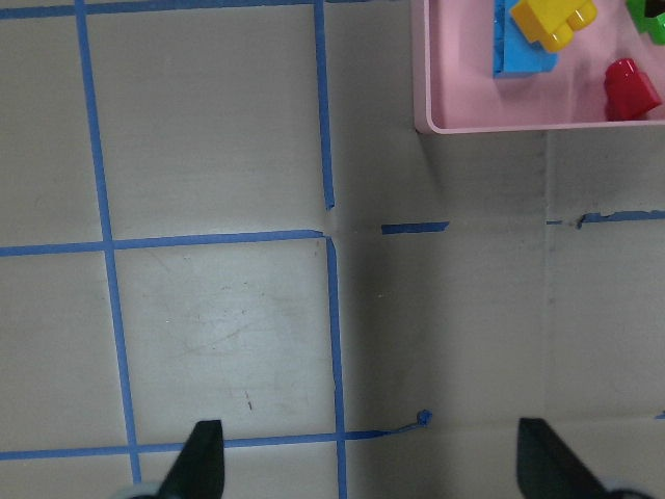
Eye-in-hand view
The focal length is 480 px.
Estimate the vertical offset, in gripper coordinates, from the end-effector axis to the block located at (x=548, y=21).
Move the gripper 231 millimetres up.

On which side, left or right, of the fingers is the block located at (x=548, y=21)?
Right, that's it.

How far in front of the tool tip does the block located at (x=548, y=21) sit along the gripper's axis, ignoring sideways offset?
299 millimetres ahead.

